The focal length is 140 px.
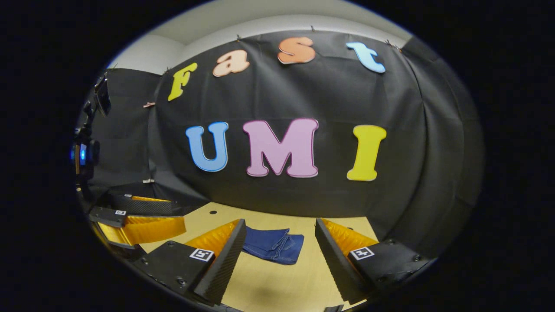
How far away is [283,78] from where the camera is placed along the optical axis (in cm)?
61.1

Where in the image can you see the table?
(269,286)

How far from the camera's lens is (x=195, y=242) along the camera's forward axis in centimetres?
8.2

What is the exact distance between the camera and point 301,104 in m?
0.624

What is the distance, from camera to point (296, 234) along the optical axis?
1.906 feet

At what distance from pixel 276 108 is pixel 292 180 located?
17.18 inches

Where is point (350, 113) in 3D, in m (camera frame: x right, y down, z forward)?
(0.357, -0.254, 0.581)

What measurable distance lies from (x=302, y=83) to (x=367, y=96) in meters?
0.348

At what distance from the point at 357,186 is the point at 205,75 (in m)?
1.212

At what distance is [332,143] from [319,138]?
0.073 m

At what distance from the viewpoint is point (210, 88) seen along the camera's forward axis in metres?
0.692

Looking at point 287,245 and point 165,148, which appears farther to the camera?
point 165,148

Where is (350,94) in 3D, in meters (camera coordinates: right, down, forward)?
(0.360, -0.370, 0.556)

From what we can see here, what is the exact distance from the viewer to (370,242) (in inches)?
2.95

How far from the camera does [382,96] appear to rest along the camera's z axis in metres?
0.508

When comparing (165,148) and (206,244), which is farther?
(165,148)

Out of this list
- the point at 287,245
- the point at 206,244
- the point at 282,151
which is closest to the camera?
the point at 206,244

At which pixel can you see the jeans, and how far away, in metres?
[274, 245], 0.487 metres

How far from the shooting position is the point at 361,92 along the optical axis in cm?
53.7
